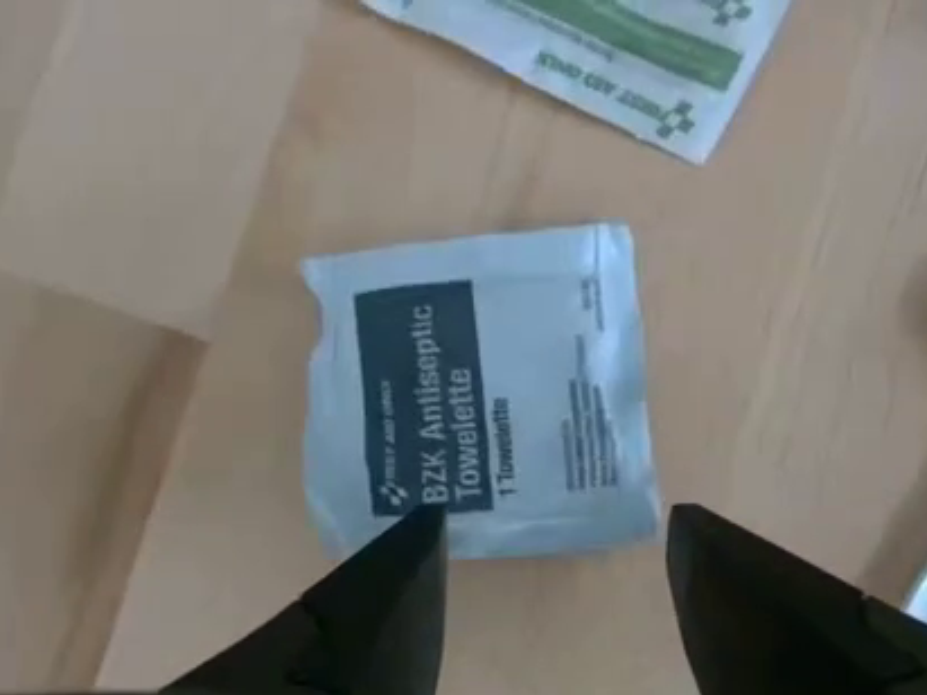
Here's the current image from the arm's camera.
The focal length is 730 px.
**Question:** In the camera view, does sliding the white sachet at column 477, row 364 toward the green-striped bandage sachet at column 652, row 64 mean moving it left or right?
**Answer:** Right.

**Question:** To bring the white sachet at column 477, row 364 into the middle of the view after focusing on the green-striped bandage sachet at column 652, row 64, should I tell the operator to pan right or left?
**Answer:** Left.

